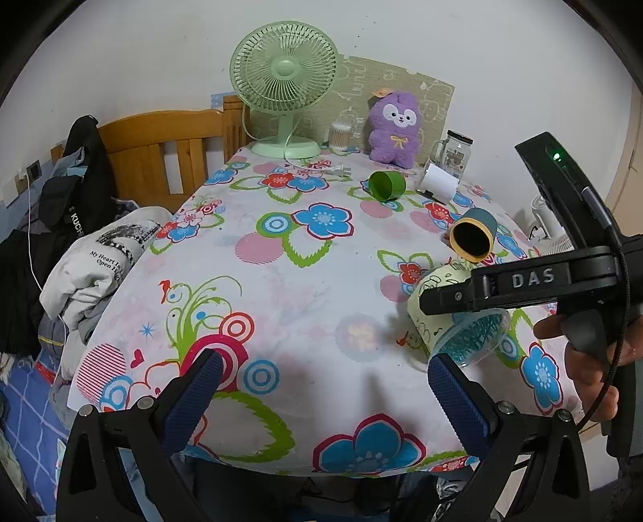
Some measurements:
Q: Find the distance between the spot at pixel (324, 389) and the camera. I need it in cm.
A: I'd estimate 16.9 cm.
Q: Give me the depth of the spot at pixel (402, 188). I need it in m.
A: 0.392 m or so.
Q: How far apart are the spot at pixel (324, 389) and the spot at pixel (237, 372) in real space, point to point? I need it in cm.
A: Straight line: 6.6 cm.
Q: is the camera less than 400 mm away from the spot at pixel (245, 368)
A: Yep
